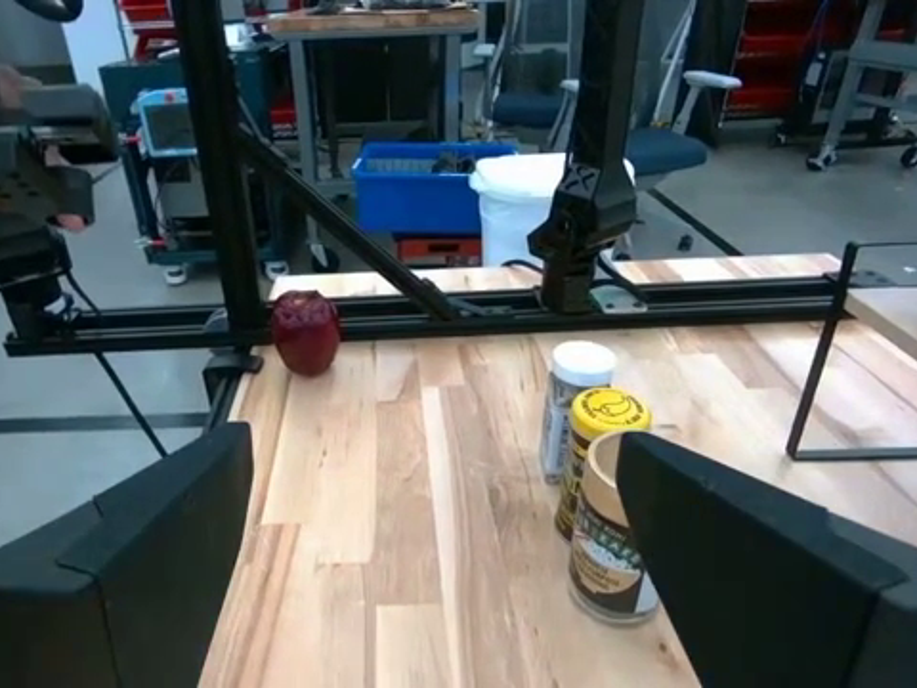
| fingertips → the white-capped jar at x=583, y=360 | 14.4 in |
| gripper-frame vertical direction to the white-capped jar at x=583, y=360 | down |
